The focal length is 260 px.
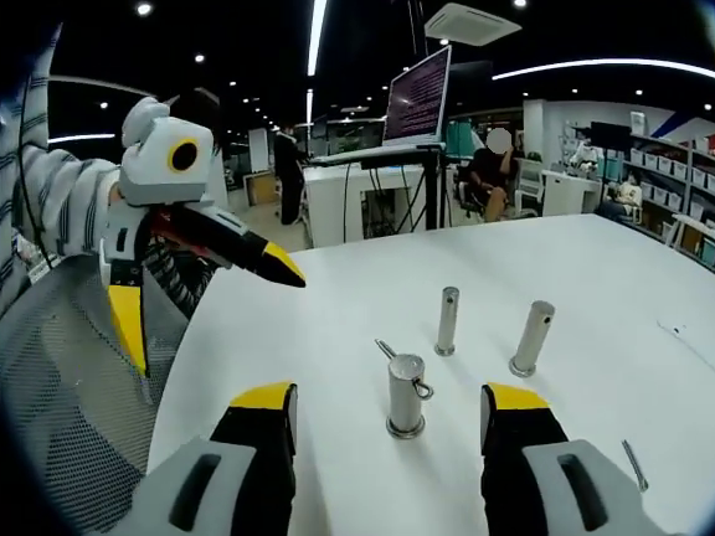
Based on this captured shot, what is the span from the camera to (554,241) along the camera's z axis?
44.7cm

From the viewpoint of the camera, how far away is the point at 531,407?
0.069 metres

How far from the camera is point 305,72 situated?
371.5 cm

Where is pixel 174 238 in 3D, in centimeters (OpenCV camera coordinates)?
(-16.7, -2.7, 19.5)

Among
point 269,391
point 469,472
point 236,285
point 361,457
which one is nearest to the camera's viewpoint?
point 269,391

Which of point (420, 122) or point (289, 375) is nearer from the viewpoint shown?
point (289, 375)

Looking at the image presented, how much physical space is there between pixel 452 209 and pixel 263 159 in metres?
4.609

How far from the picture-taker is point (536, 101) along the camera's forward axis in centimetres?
399.0

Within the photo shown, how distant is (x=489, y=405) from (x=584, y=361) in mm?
191

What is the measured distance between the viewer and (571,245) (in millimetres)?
423

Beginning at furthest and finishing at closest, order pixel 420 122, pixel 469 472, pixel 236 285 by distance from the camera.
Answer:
pixel 420 122 → pixel 236 285 → pixel 469 472

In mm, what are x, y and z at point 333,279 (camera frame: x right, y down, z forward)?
(-34, 17, 374)

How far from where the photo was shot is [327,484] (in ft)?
0.399

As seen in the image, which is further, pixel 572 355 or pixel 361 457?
pixel 572 355

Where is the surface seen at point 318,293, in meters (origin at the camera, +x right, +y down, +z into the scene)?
(-0.051, 0.033, 0.341)

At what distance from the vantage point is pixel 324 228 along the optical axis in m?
2.035

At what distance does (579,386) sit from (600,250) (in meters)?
0.442

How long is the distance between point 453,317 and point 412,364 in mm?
86

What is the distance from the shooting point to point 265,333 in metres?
0.271

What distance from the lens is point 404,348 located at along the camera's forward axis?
9.28 inches

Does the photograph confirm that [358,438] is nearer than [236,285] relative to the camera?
Yes

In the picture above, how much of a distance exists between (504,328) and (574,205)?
3.422m

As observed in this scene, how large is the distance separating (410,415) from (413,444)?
0.089 feet
